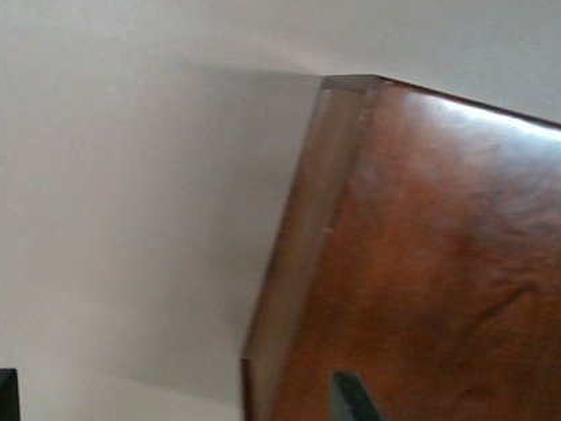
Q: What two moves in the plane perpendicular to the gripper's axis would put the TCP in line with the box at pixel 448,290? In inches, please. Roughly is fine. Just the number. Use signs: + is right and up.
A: [7, -1]
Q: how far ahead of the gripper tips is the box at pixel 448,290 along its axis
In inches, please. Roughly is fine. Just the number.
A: 9
